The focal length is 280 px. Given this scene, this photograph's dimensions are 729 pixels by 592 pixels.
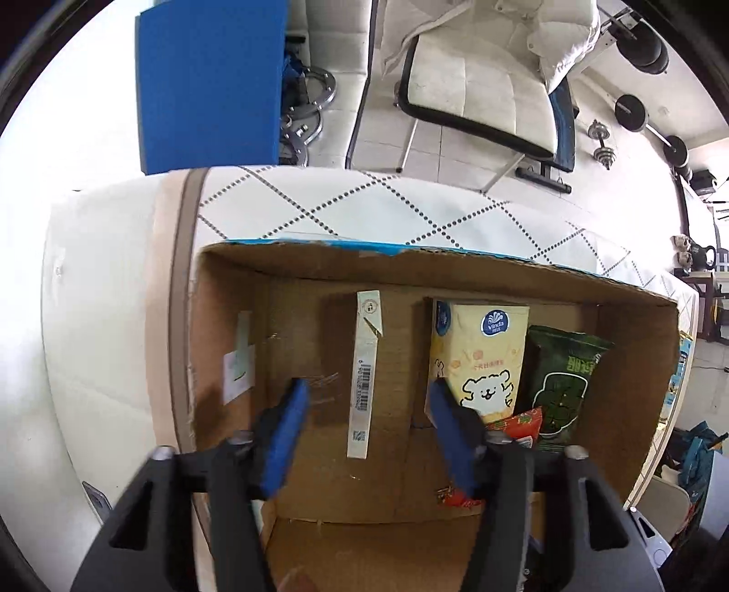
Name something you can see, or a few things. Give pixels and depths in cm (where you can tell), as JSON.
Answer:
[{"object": "red snack bag", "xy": [515, 421], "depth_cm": 18.3}, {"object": "yellow tissue pack", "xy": [479, 360], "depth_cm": 17.4}, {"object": "green snack bag", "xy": [565, 383], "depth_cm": 17.9}, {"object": "slim white carton", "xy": [365, 378], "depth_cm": 15.6}, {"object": "cardboard box", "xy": [456, 273]}]

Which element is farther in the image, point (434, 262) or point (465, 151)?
point (465, 151)

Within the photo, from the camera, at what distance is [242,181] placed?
0.205 meters

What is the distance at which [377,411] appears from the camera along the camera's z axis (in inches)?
8.60

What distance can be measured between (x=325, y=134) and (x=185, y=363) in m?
0.510

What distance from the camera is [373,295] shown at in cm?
15.4

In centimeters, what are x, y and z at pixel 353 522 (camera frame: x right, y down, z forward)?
(-1.4, 21.8, 22.5)

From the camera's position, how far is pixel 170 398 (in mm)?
218

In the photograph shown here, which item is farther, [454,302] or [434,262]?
[454,302]

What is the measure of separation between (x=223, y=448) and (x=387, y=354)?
0.159 metres

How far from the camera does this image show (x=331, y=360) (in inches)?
8.36

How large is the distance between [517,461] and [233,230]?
0.241m

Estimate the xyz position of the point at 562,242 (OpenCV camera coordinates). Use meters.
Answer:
(0.197, -0.069, 0.225)

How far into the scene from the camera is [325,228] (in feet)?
0.701

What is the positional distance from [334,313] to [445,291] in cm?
8.8

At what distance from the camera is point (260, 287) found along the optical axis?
18.2cm

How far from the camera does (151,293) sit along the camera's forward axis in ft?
0.690

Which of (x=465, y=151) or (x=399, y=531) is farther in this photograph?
(x=465, y=151)
